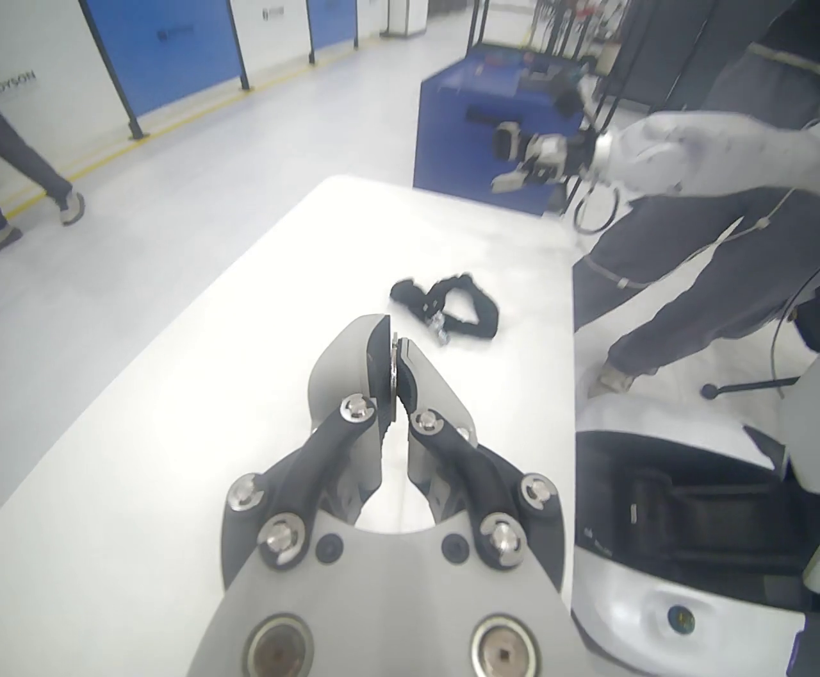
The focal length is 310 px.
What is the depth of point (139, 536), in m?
0.287
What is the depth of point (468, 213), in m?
0.689
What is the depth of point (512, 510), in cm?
6.7
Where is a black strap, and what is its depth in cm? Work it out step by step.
Position in the image: (423, 304)
Edge pixels: (390, 292), (497, 309)
Apparent span = sqrt((497 - 390)**2 + (309 - 292)**2) = 108 px
Physical span ~ 17.1 cm
Distance from the camera = focal length * physical span / apparent span = 310 * 17.1 / 108 = 49.1 cm
